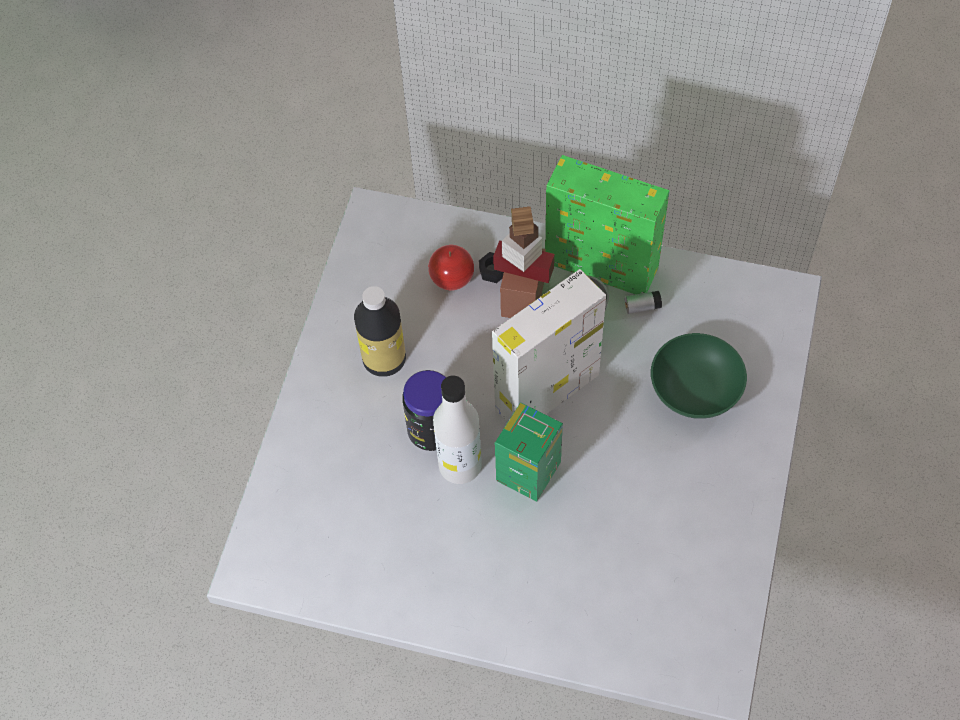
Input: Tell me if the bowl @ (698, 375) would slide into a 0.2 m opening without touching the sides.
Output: yes
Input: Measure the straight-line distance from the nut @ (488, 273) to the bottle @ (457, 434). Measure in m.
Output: 0.35 m
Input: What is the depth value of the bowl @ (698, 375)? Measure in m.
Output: 2.09 m
